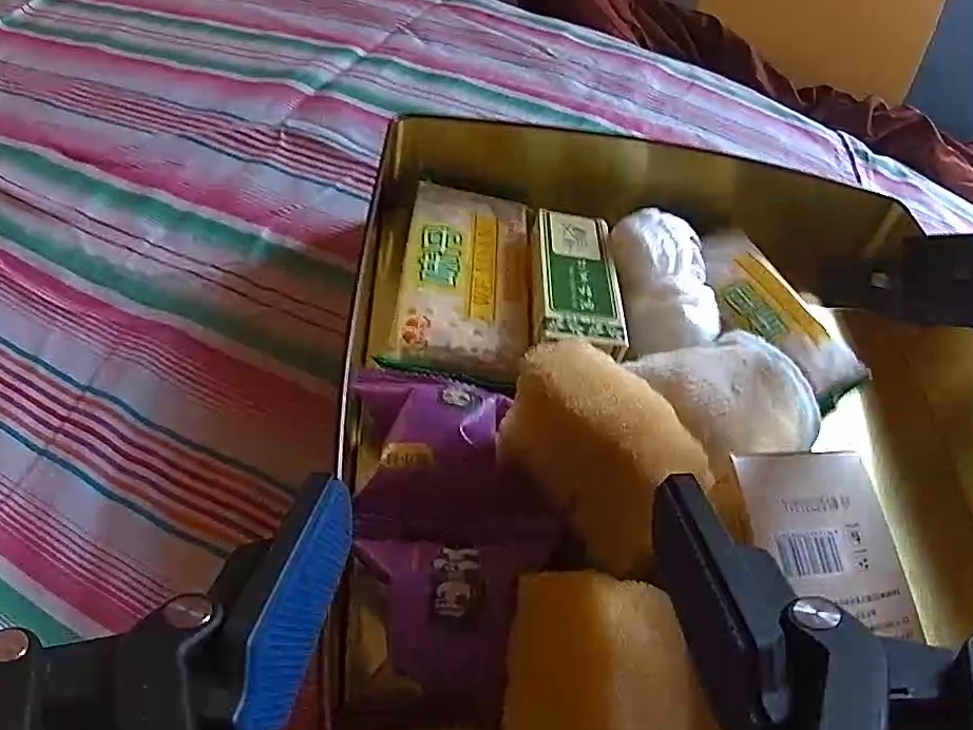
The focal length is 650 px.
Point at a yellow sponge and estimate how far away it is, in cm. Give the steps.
Pixel: (587, 429)
Edges: (560, 509), (672, 408)
Apparent span = √((672 − 560)² + (509 − 408)²) = 151 px
True span ≈ 3.9 cm
Depth = focal length × true span ÷ apparent span = 650 × 3.9 ÷ 151 = 16.8 cm
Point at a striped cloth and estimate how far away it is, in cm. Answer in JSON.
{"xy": [36, 248], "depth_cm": 23.9}
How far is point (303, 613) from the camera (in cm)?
8.7
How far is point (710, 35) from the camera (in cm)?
56.1
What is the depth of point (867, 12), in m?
0.81
